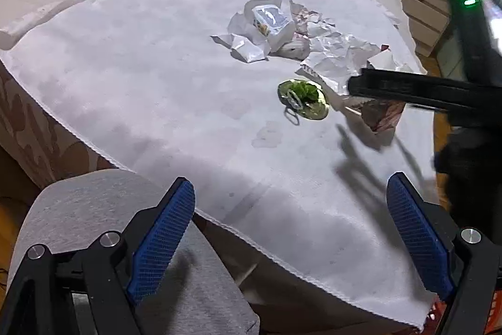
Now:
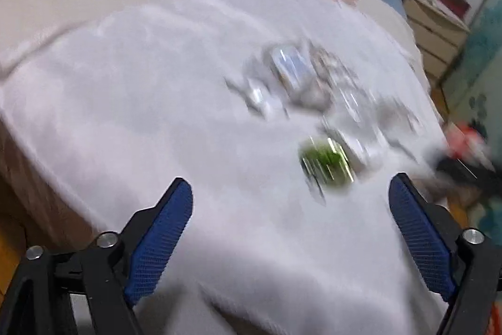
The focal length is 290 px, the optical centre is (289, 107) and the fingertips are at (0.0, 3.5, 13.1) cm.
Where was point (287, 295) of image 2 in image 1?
[265, 212]
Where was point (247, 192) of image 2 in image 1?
[228, 117]
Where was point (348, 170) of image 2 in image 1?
[324, 103]
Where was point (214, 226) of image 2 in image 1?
[196, 145]
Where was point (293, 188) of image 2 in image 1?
[271, 114]
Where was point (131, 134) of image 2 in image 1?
[125, 78]
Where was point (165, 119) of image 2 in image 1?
[157, 66]
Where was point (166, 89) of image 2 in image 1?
[158, 45]
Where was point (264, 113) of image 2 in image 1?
[246, 59]
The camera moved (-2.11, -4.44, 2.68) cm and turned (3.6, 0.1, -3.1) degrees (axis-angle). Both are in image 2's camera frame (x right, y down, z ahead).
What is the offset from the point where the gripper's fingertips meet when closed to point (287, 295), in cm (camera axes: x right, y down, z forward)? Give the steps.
Same point in image 1: (265, 212)
Lens distortion: too large to triangulate
Estimated depth ≈ 17.2 cm
Right of the camera ≈ -0.1 cm
Down from the camera ≈ 13.1 cm
From the fingertips = (right, down, depth) - fingertips = (-0.1, 13.1, 17.2) - (0.0, 3.5, 13.1) = (-0.1, 9.6, 4.1) cm
Between the fingers? no
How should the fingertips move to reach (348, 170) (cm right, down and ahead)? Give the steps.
Same point in image 1: (324, 103)
Lens distortion: small
Without the rotation = (324, 103) rotated by (-3.6, -0.1, 3.1) degrees = (323, 123)
Parallax in y = 123 - 170 = -47 px
Pixels from centre = 123 - 107 = 16 px
Depth = (focal length × move down - pixels from centre × move ahead) / parallax = (290 × (-4.44) - 16 × 2.68) / (-47) = (-1287.6 - 42.88) / (-47) = -1330.48 / (-47) = 28.3 cm
Right of the camera ≈ 5.9 cm
Down from the camera ≈ 6.3 cm
From the fingertips = (right, down, depth) - fingertips = (5.9, 6.3, 28.3) - (0.0, 3.5, 13.1) = (5.9, 2.8, 15.2) cm
Between the fingers? no
